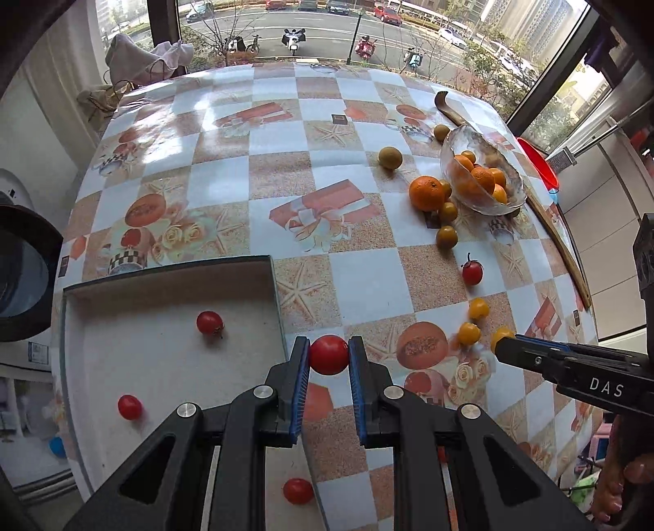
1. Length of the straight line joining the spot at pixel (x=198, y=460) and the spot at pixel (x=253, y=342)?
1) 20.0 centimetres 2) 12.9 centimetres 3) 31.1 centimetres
2) 12.9 centimetres
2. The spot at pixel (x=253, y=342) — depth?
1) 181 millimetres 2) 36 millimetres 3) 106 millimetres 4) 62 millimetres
1) 181 millimetres
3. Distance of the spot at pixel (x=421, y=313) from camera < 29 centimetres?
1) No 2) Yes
2) Yes
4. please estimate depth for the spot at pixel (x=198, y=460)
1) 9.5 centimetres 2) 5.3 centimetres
2) 5.3 centimetres
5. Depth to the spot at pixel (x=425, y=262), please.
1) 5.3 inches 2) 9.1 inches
2) 9.1 inches
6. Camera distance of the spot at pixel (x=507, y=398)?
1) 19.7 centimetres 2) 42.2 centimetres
1) 19.7 centimetres
